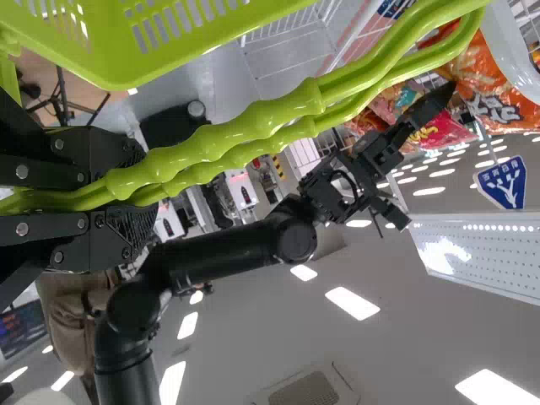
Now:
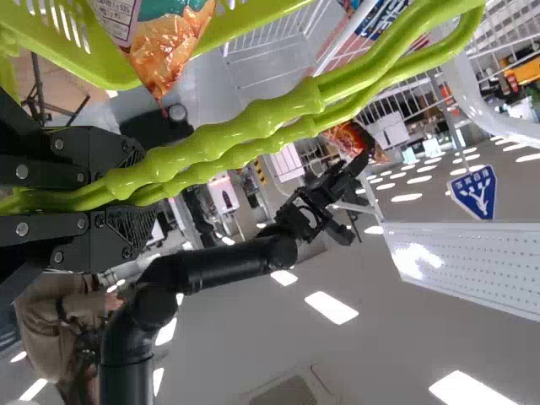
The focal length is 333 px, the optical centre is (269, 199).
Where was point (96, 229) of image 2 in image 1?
on the gripper
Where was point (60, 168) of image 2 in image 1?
on the gripper
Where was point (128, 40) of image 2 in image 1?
moved
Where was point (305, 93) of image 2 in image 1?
moved
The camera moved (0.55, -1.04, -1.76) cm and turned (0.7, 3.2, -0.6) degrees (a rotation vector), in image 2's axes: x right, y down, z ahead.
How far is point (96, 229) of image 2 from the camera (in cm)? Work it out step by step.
Match in image 1: it moves with the camera, so can't triangulate
Depth ≈ 15.3 cm
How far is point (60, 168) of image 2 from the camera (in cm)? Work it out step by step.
Match in image 1: it moves with the camera, so can't triangulate
Depth ≈ 14.1 cm
